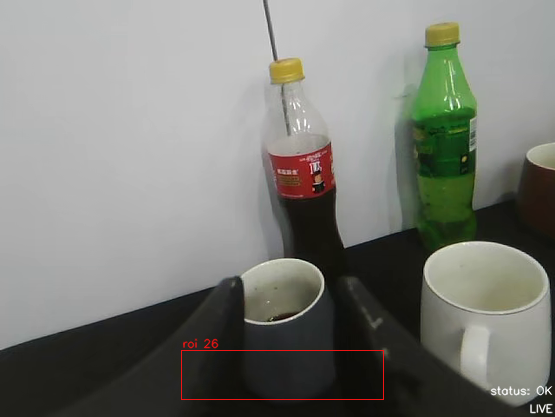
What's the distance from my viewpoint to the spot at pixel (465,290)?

13.2 inches

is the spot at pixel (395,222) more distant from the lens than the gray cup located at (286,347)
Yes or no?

yes

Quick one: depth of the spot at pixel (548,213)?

17.0 inches

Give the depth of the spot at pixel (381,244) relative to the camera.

19.1 inches

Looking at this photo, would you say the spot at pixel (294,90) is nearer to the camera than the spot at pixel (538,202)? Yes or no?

yes

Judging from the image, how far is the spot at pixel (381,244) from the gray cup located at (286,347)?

9.0 inches

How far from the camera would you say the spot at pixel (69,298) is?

17.3 inches

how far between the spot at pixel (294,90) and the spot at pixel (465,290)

8.5 inches

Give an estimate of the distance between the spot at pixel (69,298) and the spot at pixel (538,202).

19.2 inches

